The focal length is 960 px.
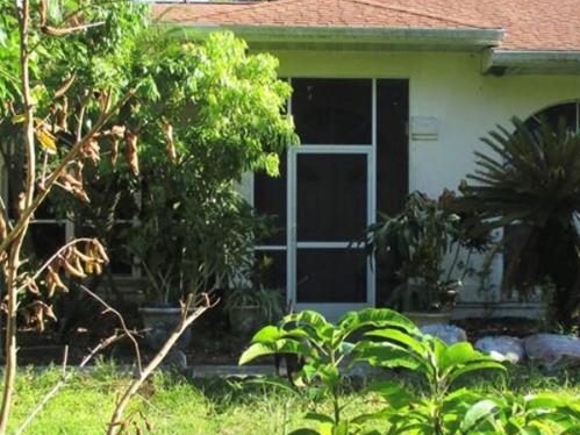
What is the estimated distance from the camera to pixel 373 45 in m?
11.8

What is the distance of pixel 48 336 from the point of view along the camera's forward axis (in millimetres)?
10992

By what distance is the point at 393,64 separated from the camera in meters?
12.2

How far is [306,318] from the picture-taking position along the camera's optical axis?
3.00 m

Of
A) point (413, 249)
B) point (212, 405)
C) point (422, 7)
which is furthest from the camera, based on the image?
point (422, 7)

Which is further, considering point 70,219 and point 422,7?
point 422,7

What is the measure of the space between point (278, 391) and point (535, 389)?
212 centimetres

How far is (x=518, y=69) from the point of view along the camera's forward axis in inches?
470

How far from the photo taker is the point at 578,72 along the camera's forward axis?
12059 millimetres

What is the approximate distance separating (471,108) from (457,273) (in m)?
2.13

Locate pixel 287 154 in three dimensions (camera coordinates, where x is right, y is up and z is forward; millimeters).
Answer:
(-25, 809, 12284)

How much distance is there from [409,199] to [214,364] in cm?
329

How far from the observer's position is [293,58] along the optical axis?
39.7 feet

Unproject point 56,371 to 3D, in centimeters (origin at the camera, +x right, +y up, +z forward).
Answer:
(-204, -134, 869)

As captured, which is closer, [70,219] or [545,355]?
[545,355]

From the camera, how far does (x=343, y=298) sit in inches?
490

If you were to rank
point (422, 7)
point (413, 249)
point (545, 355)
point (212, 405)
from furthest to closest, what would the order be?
1. point (422, 7)
2. point (413, 249)
3. point (545, 355)
4. point (212, 405)

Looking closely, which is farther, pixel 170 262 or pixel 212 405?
pixel 170 262

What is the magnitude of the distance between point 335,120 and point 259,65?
2.48m

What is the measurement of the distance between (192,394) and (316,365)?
509cm

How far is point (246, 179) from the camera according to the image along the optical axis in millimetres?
12124

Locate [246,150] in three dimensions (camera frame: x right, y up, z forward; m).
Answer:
(-0.44, 0.69, 9.94)

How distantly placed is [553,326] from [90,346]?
5014 millimetres
